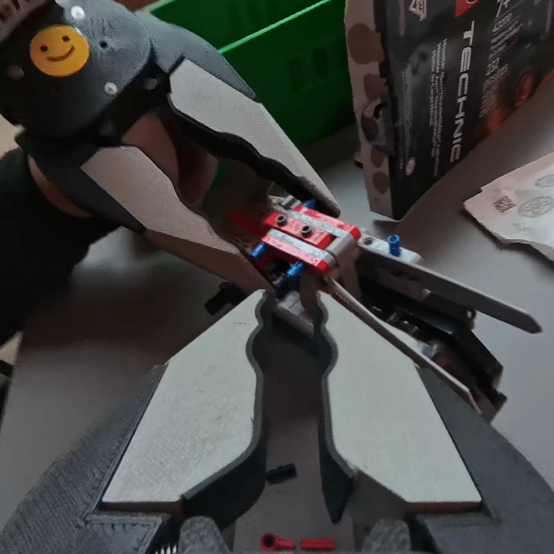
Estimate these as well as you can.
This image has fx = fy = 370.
> Need depth of pixel (35, 167) from the camera.
26.2 cm
> what's the real distance pixel (462, 509) to pixel (251, 233)
14.6 cm
> Do you think pixel (49, 43) or pixel (462, 509) is closer to the camera?
pixel (462, 509)
> Report the depth value at pixel (108, 69).
18.7 cm
> If you measured from the camera, would pixel (251, 233) or pixel (518, 124) be closer?
pixel (251, 233)
> What's the depth to pixel (547, 340)?
18.8 cm
> Could you tell me how far apart pixel (518, 124) and pixel (108, 69) really are?
30.1 cm
